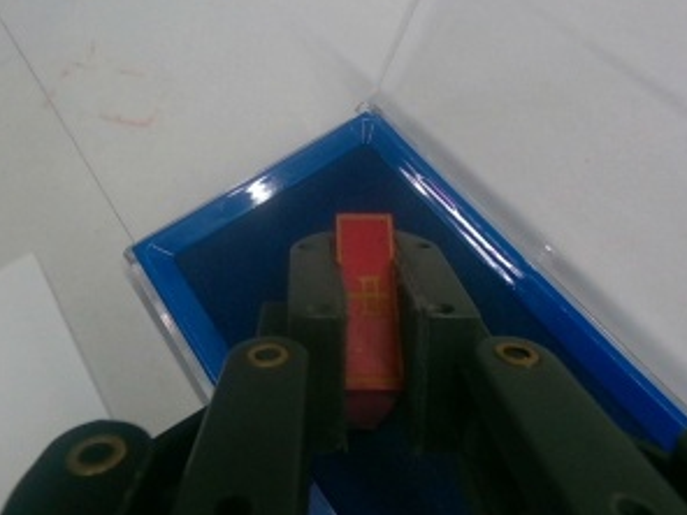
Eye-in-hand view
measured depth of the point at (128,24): 7.7 inches
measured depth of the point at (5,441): 5.0 inches
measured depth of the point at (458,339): 3.0 inches
